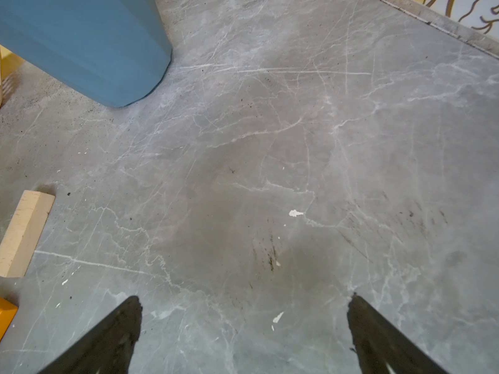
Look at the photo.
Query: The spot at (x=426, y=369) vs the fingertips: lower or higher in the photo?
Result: The spot at (x=426, y=369) is lower in the photo.
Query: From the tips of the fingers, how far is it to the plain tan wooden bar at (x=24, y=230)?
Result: From the fingertips, the distance to the plain tan wooden bar at (x=24, y=230) comes to 23 cm.
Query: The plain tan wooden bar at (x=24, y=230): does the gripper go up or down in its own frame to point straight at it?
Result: To aim directly at the plain tan wooden bar at (x=24, y=230), the end effector must shift, in its own frame, down.
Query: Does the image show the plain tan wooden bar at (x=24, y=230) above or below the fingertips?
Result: The plain tan wooden bar at (x=24, y=230) appears above the fingertips in the image.
